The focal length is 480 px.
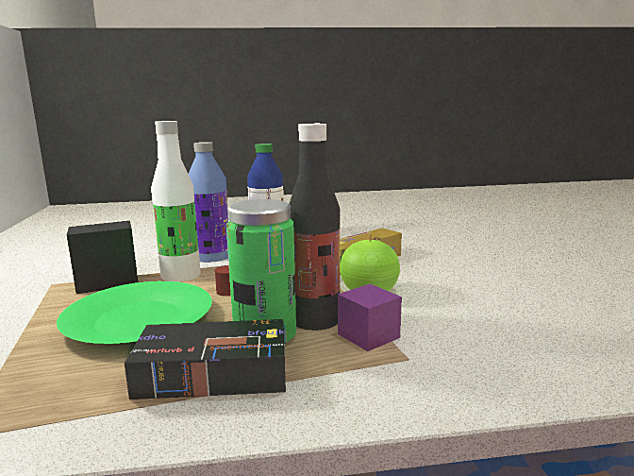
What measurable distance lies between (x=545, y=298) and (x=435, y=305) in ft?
0.49

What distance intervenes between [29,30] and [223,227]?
0.80 metres

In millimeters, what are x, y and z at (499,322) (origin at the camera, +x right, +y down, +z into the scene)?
(216, 100, 574)

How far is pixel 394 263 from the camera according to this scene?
624 millimetres

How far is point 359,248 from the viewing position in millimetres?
626

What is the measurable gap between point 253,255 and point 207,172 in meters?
0.33

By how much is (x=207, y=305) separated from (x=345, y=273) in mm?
182

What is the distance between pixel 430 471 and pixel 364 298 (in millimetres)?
1308

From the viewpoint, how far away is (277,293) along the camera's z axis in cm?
49.5

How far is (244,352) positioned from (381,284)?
0.24m

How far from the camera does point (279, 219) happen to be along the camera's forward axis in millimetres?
481

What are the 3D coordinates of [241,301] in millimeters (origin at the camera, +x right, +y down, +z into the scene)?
(-80, 67, 499)

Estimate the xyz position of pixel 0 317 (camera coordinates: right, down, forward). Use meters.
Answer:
(-0.401, 0.101, 0.596)

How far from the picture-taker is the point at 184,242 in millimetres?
697

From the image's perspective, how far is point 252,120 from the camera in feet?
4.21

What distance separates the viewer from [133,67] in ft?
3.94

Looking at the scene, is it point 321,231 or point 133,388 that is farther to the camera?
point 321,231

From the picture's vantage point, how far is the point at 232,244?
48.7 cm

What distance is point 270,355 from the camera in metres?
0.43
